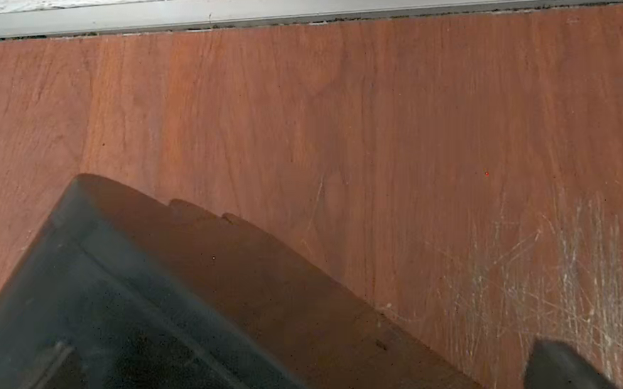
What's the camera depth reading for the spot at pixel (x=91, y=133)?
Its depth is about 33.1 centimeters.
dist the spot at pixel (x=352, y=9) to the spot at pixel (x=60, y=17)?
approx 23.0 centimeters
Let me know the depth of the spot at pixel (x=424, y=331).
Depth: 26.9 centimeters.
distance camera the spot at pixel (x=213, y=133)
Roughly 31.1 centimeters from the viewpoint.
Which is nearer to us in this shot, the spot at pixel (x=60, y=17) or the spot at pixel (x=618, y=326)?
the spot at pixel (x=618, y=326)
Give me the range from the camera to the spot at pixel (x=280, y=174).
Somewhere near 29.7 centimeters.
